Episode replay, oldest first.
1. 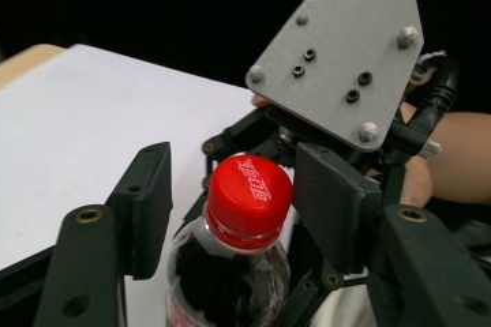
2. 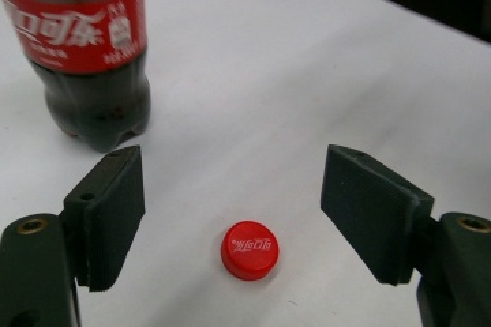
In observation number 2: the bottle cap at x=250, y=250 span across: 31 mm
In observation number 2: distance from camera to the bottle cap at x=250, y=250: 159 mm
